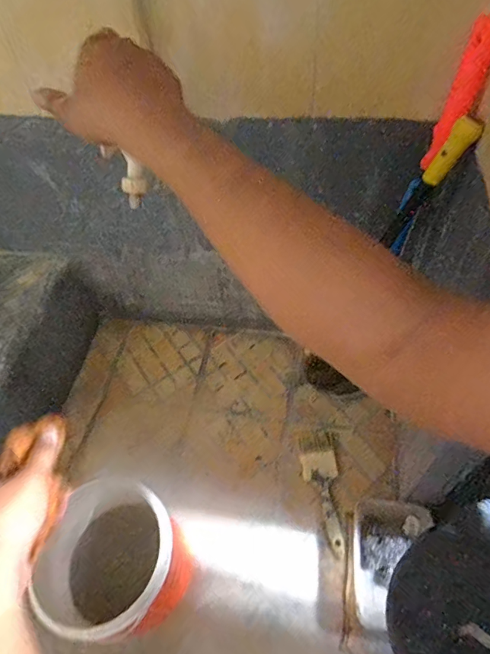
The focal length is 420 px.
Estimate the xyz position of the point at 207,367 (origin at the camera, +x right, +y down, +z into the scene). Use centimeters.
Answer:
(-8.2, 8.7, 91.0)

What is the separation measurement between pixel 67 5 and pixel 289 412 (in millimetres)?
702

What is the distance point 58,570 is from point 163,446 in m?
0.259

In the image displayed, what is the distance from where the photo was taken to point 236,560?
0.686 meters

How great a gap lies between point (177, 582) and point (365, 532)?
12.25 inches

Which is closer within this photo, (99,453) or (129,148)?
(129,148)

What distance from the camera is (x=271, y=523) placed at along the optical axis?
0.710 m

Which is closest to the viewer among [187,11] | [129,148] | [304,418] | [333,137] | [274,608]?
[129,148]

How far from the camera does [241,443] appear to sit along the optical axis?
0.793 metres

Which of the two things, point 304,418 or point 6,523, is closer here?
point 6,523

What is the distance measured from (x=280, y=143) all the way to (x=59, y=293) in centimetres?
53.9

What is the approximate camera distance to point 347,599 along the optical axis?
0.638m

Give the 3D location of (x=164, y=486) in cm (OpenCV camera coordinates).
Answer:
(-14.5, 28.8, 75.3)

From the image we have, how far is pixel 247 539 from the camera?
70.2 cm

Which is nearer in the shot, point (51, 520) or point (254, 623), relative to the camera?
point (51, 520)

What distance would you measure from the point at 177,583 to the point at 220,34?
2.596ft

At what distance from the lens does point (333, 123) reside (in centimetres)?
57.0

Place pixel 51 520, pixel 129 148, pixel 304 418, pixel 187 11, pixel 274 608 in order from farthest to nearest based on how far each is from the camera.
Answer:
pixel 304 418 > pixel 274 608 > pixel 187 11 > pixel 51 520 > pixel 129 148

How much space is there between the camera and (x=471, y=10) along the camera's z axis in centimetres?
43.9

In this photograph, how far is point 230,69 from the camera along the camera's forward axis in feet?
1.789

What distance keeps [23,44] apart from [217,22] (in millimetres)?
257

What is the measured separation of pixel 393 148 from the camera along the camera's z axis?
0.568m

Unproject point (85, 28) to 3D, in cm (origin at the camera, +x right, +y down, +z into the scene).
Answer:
(-19.5, -36.4, 51.1)
